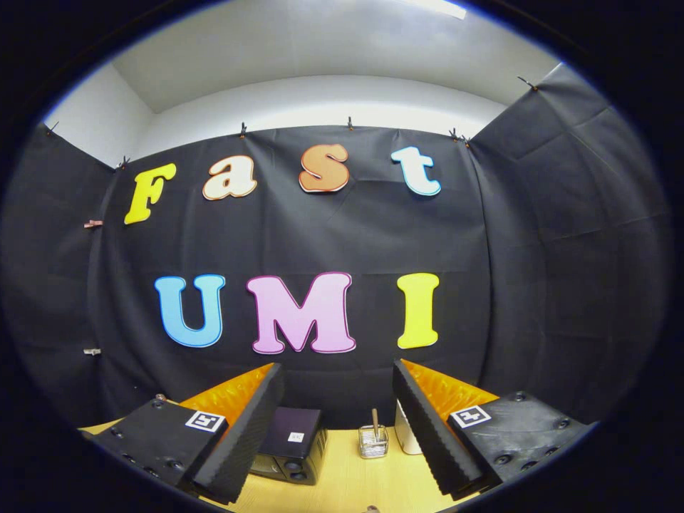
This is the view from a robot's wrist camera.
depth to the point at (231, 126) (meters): 0.96
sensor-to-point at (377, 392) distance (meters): 0.70
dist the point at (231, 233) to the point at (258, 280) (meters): 0.24
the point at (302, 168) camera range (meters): 0.87
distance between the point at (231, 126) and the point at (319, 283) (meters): 1.09
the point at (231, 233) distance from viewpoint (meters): 0.80
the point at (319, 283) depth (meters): 0.77
